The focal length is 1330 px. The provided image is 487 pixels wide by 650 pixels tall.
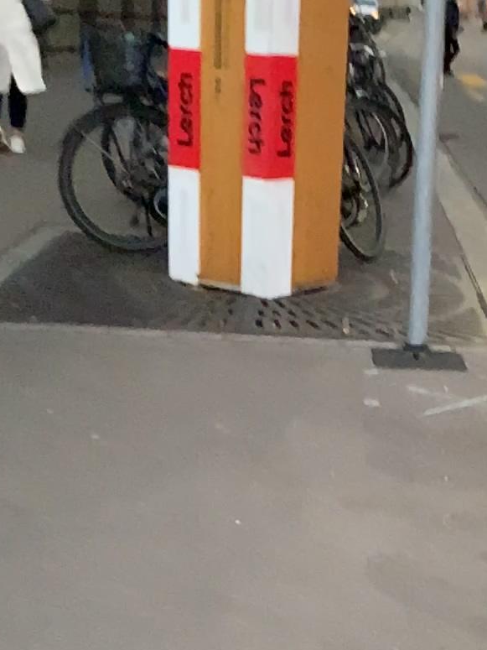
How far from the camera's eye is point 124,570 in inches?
115

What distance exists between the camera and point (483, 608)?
9.07ft

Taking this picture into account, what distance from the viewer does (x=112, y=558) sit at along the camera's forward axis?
2.98 m

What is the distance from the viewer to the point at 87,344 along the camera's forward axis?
4859 millimetres

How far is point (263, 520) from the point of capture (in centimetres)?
323
